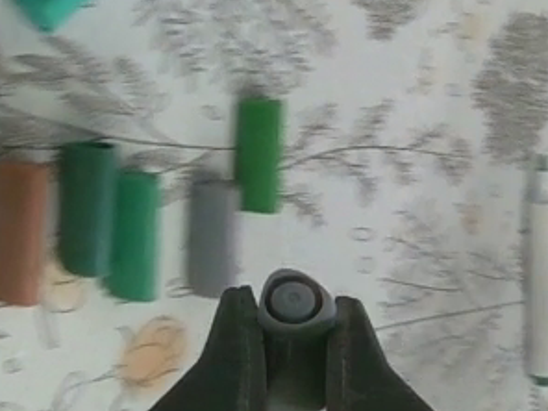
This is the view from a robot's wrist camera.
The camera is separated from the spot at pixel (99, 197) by 7.2 inches.
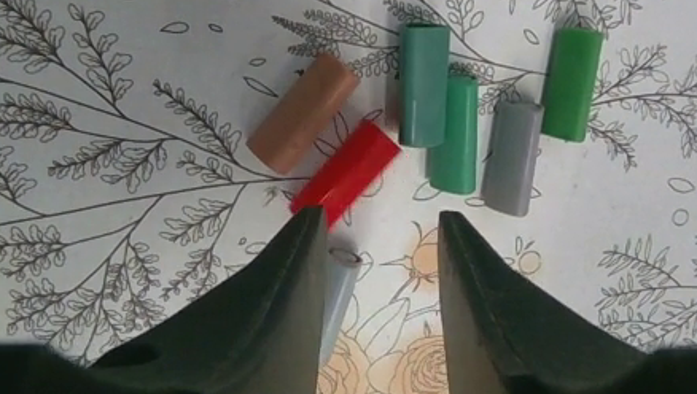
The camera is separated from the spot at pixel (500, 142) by 7.3 inches.
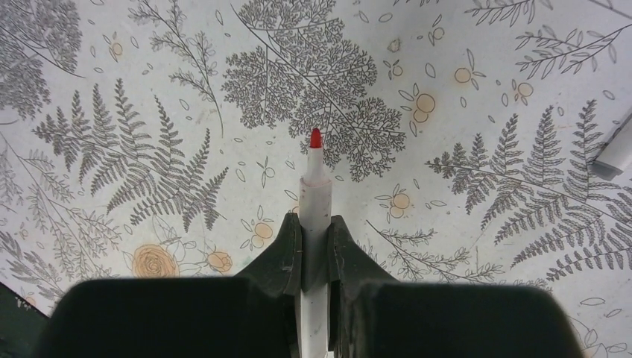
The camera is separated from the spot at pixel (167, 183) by 9.0 inches.
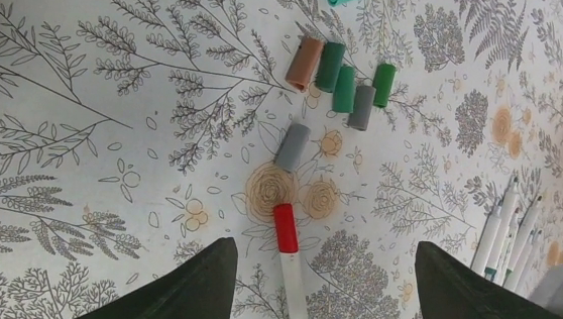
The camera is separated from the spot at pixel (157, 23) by 8.8 inches.
